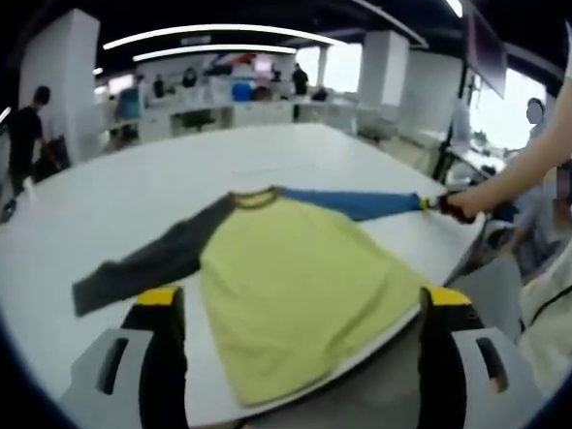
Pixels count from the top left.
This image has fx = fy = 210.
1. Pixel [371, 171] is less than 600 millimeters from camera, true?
No
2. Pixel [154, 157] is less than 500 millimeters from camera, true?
No
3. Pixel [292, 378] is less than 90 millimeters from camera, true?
No
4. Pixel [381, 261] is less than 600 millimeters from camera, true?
Yes
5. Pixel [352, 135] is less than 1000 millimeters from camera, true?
No
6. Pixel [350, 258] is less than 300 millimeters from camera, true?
No
